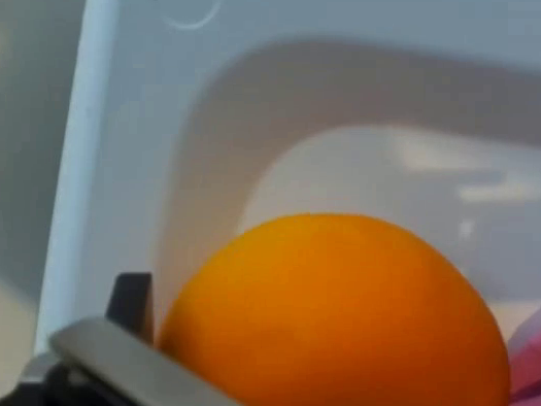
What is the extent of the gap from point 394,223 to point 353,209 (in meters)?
0.011

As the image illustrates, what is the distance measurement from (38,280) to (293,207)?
202 millimetres

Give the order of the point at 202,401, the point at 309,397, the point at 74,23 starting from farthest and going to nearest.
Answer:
1. the point at 74,23
2. the point at 309,397
3. the point at 202,401

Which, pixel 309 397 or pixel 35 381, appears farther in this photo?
pixel 309 397

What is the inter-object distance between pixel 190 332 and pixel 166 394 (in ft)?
0.232

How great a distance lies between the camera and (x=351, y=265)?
0.555 feet

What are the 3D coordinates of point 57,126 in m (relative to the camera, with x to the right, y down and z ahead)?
(-0.093, -0.034, 0.323)

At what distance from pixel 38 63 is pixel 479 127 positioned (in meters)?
0.199

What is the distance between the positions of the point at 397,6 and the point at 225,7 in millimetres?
37

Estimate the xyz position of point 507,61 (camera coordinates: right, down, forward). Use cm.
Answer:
(5.3, -3.2, 17.6)

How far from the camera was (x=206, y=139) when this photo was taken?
172 mm

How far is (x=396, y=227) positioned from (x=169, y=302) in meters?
0.059

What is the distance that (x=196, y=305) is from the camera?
6.71 inches

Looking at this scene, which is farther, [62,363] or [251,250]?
[251,250]

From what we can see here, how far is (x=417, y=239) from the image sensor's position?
18.4 centimetres

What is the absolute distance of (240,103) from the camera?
170mm

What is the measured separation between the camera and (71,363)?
4.29 inches

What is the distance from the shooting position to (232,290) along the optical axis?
0.552ft

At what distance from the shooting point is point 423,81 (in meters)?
0.175

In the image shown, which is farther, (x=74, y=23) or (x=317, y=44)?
(x=74, y=23)

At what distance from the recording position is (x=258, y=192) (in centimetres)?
18.3

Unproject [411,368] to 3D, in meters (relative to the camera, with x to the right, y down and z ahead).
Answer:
(0.030, 0.035, 0.164)

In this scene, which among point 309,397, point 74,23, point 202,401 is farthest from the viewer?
point 74,23
